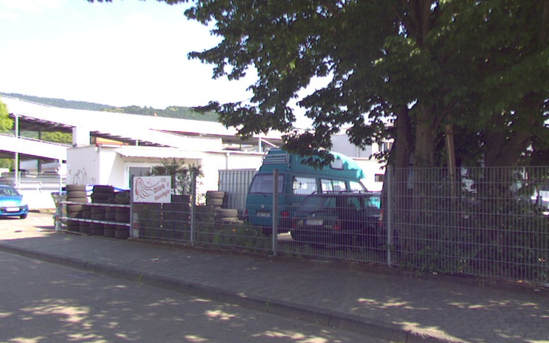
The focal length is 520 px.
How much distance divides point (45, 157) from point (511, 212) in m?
44.2

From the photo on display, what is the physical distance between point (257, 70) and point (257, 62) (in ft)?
2.50

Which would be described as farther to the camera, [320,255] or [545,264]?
[320,255]

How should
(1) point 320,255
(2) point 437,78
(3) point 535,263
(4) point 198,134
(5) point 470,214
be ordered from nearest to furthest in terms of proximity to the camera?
(2) point 437,78 < (3) point 535,263 < (5) point 470,214 < (1) point 320,255 < (4) point 198,134

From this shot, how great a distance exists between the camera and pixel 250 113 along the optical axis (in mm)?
10415

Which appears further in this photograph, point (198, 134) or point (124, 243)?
point (198, 134)

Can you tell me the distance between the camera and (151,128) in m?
55.6

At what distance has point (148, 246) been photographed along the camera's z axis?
1203cm

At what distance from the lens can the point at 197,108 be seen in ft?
34.0

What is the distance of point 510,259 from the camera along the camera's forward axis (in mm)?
7830

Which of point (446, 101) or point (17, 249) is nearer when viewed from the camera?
point (446, 101)

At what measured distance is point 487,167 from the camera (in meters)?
8.28

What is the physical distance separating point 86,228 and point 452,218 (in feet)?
37.0

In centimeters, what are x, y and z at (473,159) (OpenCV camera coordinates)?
(325, -20, 834)

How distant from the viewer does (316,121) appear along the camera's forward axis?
513 inches

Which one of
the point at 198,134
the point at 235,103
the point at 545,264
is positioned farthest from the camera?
the point at 198,134

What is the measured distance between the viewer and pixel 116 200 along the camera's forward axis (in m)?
13.7

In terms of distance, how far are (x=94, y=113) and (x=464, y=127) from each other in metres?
48.8

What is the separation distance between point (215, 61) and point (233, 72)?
1.67 ft

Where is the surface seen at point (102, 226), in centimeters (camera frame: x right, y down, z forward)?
(-474, 147, 1486)

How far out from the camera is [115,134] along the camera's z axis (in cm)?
4903

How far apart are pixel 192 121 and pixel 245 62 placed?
4830 centimetres

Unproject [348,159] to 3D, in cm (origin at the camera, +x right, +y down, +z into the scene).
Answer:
(220, -34, 1536)
